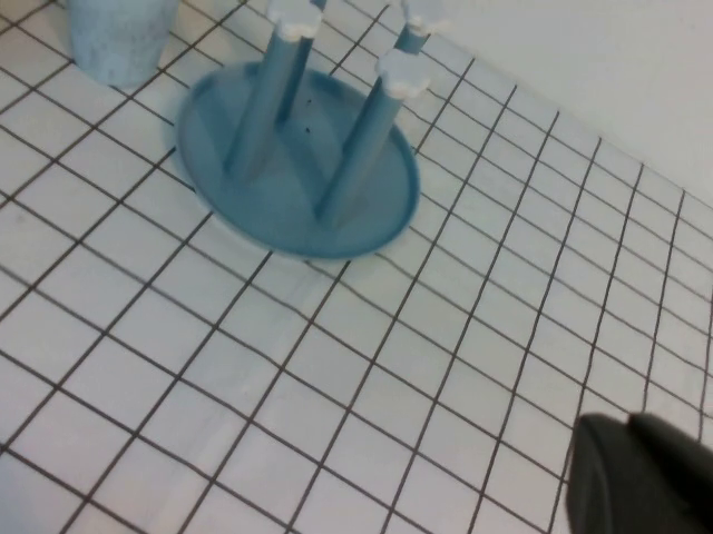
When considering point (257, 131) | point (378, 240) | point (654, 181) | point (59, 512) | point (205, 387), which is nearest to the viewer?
point (59, 512)

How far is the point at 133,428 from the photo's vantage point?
361mm

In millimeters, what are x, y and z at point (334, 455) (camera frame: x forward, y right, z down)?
(392, -11, 101)

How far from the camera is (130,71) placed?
1.539ft

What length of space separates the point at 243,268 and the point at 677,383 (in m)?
0.34

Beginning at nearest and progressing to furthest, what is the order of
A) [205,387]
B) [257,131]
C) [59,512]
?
[59,512], [205,387], [257,131]

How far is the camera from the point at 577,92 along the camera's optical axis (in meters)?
0.63

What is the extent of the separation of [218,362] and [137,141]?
0.17 meters

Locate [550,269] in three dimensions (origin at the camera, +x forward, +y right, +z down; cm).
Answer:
(53.4, 15.5, -0.9)

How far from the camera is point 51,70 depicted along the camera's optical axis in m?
0.47

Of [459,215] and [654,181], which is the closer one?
[459,215]

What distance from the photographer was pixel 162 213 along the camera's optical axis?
0.44 meters

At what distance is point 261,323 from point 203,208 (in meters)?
0.09

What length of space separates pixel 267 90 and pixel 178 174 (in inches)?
3.72

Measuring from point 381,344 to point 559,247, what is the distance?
7.73 inches

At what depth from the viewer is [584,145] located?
2.067 feet

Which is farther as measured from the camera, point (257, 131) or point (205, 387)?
point (257, 131)

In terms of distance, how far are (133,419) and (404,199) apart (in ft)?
0.84

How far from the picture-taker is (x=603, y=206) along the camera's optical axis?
596 mm

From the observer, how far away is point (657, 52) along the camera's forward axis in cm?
57.6

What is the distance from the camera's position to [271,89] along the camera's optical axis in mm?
405

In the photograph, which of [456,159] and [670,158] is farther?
[670,158]

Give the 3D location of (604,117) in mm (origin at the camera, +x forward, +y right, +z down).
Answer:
(637, 234, -154)
